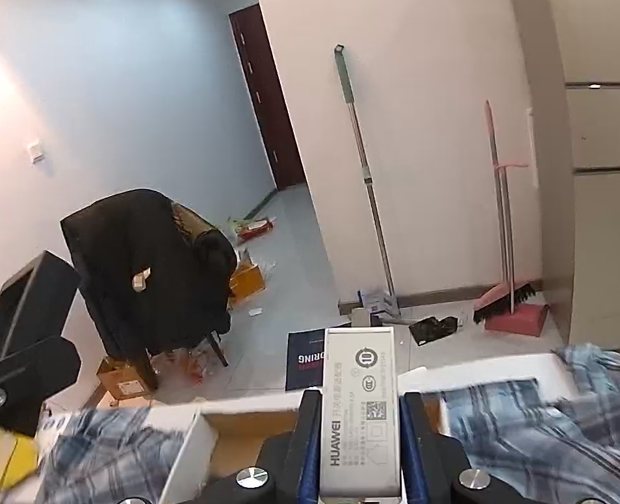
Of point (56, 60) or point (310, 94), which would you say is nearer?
point (310, 94)

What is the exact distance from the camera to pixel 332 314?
1.936 m

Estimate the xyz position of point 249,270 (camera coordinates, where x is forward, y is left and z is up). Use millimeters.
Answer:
(2357, 361, -106)

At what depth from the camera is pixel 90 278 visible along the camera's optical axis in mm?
1382

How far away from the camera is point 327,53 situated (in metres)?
1.429

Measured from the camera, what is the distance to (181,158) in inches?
116.29

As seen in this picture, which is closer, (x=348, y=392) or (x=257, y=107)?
(x=348, y=392)

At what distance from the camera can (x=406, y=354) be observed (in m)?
1.505

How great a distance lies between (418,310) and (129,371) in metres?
1.385

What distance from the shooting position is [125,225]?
1391 mm

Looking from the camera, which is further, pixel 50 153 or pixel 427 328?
pixel 50 153

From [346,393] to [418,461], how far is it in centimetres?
2.6

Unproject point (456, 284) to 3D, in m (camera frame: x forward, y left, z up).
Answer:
(1.691, -0.650, -0.136)

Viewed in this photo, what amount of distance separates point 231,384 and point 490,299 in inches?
44.72

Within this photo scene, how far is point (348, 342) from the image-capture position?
0.109 meters

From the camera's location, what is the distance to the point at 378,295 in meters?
1.805

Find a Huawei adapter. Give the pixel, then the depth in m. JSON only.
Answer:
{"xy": [362, 419], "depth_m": 0.094}

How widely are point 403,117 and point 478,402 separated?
1.319 meters
